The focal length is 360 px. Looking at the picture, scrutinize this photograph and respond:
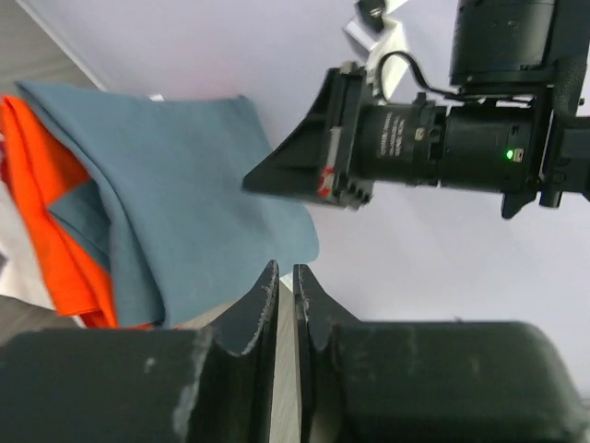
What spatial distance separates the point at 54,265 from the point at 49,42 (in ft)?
0.974

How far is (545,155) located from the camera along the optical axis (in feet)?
0.651

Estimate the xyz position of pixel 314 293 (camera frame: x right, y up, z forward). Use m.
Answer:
(0.005, -0.020, 0.105)

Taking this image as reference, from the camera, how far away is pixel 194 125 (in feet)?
1.181

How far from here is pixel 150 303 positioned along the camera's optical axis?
9.83 inches

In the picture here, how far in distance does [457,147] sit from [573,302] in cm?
41.6

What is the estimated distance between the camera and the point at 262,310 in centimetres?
9.1

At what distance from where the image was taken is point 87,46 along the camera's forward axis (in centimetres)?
46.7

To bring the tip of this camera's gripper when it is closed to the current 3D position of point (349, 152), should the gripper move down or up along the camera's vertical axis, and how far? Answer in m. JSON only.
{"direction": "up", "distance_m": 0.065}

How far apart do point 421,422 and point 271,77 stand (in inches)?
17.36

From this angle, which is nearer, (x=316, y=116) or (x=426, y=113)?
(x=426, y=113)

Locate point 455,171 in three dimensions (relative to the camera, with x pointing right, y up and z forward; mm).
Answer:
(100, 33, 224)

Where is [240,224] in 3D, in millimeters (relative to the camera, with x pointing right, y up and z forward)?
(-52, -1, 341)

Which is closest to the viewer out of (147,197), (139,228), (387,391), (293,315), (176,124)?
(387,391)

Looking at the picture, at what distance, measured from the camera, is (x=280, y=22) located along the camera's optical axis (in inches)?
15.34

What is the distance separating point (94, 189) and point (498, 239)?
1.489ft

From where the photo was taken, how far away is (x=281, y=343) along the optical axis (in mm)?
462

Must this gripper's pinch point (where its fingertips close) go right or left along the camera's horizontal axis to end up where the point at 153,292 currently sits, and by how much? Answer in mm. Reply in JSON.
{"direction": "left", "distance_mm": 97}

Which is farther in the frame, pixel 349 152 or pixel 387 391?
pixel 349 152

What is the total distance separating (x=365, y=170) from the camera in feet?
0.828

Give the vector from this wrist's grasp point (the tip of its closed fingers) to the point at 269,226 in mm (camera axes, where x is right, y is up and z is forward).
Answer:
(-24, 15, 225)

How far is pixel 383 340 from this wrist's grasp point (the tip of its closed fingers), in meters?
0.117

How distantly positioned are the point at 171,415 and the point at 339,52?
41.8 cm

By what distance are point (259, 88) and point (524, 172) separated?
32.0 centimetres

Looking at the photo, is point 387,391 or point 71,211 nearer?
point 387,391

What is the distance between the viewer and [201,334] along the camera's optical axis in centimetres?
3.4

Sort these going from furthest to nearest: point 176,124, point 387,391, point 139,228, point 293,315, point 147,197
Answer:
point 293,315 → point 176,124 → point 147,197 → point 139,228 → point 387,391
